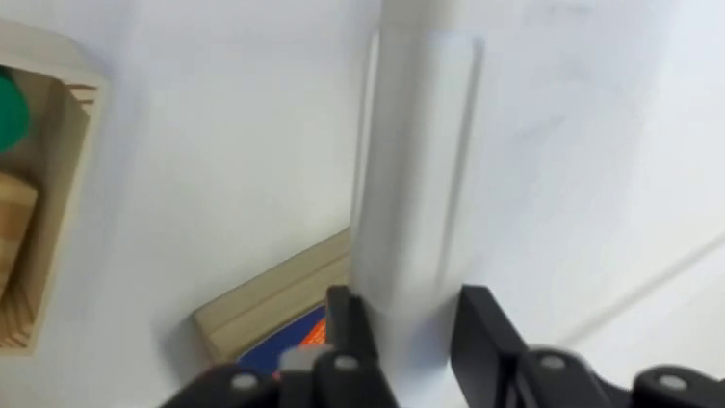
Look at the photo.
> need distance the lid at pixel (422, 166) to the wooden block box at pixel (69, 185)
18.6 centimetres
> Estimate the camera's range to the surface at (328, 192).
Depth: 42.3 centimetres.
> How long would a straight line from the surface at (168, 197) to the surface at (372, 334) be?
Around 23.8 centimetres.
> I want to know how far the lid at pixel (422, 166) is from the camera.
About 14.6 centimetres from the camera.
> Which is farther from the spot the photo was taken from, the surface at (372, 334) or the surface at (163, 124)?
It would be the surface at (163, 124).
